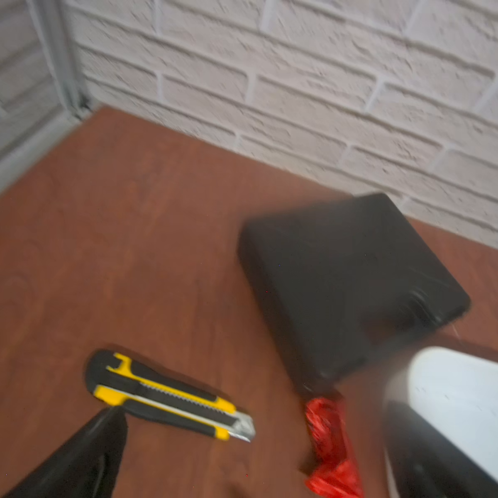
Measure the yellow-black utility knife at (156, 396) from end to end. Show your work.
Actual size ≈ 16.3 cm
Endpoints: (87, 366), (251, 439)
Size in pixels = √((251 − 87)² + (439 − 366)²) = 180 px
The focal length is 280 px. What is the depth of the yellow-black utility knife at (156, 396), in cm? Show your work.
Distance from the camera = focal length × actual size ÷ size in pixels = 280 × 16.3 ÷ 180 = 25.4 cm
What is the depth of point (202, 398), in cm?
26.3
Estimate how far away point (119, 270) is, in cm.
32.7
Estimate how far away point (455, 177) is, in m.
0.481
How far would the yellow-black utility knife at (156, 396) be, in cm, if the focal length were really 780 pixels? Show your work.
Distance from the camera = focal length × actual size ÷ size in pixels = 780 × 16.3 ÷ 180 = 70.6 cm
